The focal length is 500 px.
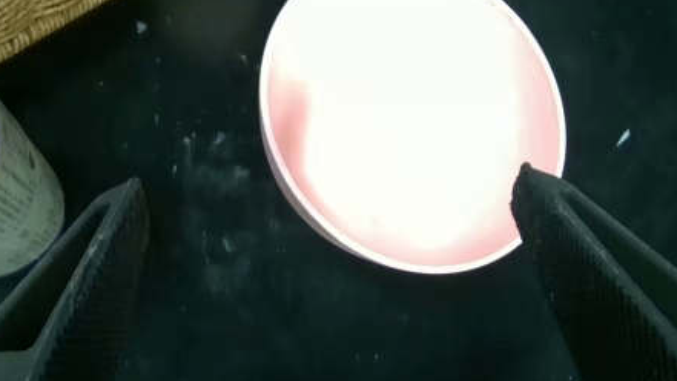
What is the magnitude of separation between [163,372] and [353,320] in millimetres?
101

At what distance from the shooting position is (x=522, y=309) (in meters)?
0.303

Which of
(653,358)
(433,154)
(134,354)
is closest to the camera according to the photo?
(653,358)

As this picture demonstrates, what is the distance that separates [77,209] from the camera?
0.751ft

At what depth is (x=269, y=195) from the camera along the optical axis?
10.40 inches

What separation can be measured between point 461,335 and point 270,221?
126 mm

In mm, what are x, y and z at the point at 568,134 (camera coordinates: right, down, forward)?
(152, -37, 346)

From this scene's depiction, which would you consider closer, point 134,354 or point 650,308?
point 650,308

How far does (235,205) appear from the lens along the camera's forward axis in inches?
10.11

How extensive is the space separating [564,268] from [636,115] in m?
0.324

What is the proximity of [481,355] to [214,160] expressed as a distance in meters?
0.185

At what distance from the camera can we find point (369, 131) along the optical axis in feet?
0.924

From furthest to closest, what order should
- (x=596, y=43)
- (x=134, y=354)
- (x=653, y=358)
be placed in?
(x=596, y=43), (x=134, y=354), (x=653, y=358)

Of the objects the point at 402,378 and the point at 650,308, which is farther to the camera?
the point at 402,378

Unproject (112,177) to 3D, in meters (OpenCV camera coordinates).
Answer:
(-0.113, -0.007, 0.238)

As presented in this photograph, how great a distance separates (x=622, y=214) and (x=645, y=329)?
302mm

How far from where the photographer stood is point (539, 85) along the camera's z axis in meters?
0.257

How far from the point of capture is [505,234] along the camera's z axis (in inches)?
9.15

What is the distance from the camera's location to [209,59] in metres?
0.270

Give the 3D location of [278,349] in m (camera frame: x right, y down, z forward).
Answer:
(-0.031, 0.081, 0.248)

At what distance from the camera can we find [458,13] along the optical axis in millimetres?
259

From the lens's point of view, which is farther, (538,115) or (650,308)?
(538,115)

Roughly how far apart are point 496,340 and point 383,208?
0.103 metres
